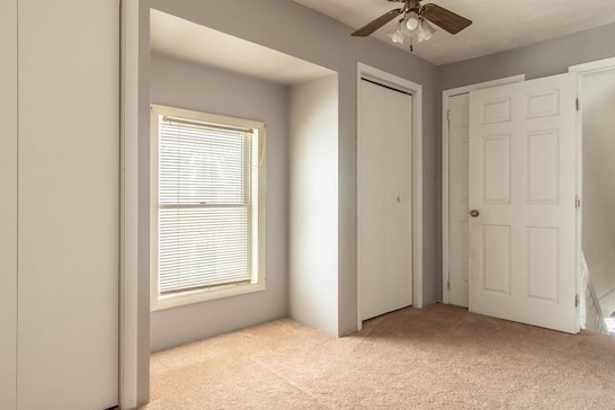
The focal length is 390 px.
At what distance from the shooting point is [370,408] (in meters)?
2.08

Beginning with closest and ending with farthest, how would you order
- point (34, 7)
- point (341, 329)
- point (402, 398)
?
1. point (34, 7)
2. point (402, 398)
3. point (341, 329)

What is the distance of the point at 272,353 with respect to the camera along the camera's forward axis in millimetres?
2784

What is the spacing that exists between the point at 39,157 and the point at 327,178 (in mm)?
1975

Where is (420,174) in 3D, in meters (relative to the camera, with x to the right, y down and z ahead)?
(1.13, -0.31, 3.88)

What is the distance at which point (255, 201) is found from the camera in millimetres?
3339

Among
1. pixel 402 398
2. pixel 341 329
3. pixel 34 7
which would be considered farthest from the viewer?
pixel 341 329

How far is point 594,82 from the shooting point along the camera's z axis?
3941mm

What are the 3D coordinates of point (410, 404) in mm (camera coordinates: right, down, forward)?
(553, 1073, 2117)

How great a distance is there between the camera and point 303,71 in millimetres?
3073

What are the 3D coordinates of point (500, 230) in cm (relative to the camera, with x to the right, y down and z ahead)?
(178, 23, 360)

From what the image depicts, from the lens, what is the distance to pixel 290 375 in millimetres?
2439

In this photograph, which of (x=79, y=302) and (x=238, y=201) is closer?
(x=79, y=302)

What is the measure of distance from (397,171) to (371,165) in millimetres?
392

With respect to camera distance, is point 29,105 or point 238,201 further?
point 238,201

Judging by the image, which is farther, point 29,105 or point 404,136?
point 404,136

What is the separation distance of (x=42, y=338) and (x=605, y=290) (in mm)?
6378

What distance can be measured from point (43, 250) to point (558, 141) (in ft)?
12.2

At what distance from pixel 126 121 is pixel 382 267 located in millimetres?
2521

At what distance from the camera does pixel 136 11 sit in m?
1.98

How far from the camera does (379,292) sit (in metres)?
3.60

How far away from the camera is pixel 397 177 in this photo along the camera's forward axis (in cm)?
375

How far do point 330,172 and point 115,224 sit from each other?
5.50 ft
